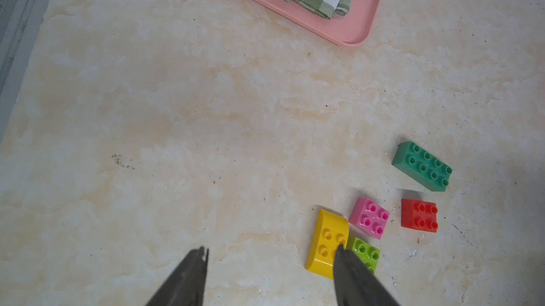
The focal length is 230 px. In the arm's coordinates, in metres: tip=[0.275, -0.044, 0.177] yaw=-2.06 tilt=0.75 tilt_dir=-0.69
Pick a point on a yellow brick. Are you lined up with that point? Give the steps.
Yellow brick: pixel (327, 241)
Where the gripper would land if lowered vertically: (236, 216)
Gap right in the image: about 0.094 m
Gap up in the image: about -0.024 m
Image right, in the arm's axes = (cos(yaw), sin(yaw)) = (cos(-2.06), sin(-2.06)) = (-0.470, -0.883)
Image up, in the arm's axes = (-sin(yaw), cos(yaw)) = (0.883, -0.470)
Move = gap right * image right + gap up * image up = 0.094 * (-0.470, -0.883) + (-0.024) * (0.883, -0.470) = (-0.065, -0.072) m
Target = tip + move = (0.275, -0.044) + (-0.065, -0.072) = (0.210, -0.116) m
Distance to move = sqrt((-0.065)^2 + (-0.072)^2) = 0.097 m
Lined up (within 0.02 m)? 0.097 >= 0.02, so no
